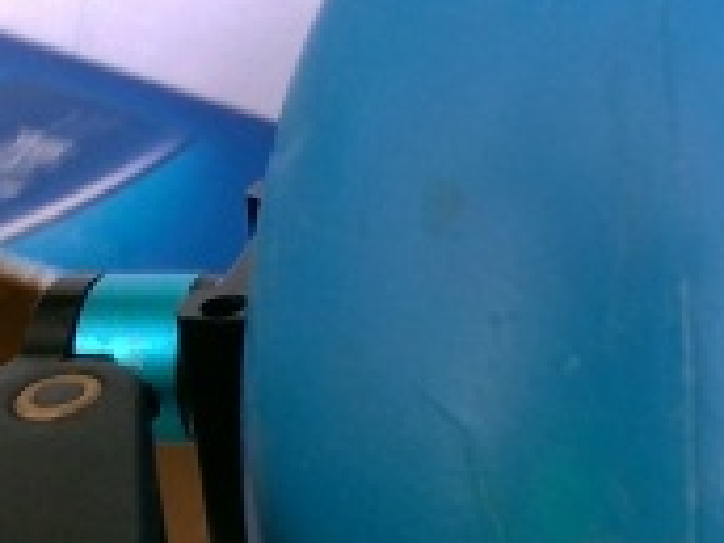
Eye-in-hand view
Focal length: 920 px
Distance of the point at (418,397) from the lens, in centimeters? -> Around 6.8 cm.
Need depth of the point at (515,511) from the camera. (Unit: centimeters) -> The camera is 6.5 cm from the point at (515,511).
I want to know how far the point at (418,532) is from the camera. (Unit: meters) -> Estimated at 0.067 m.
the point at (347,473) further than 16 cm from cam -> no
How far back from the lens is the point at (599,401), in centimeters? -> It's roughly 6.4 cm from the lens.
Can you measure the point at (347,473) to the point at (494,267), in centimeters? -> It's about 1.9 cm.
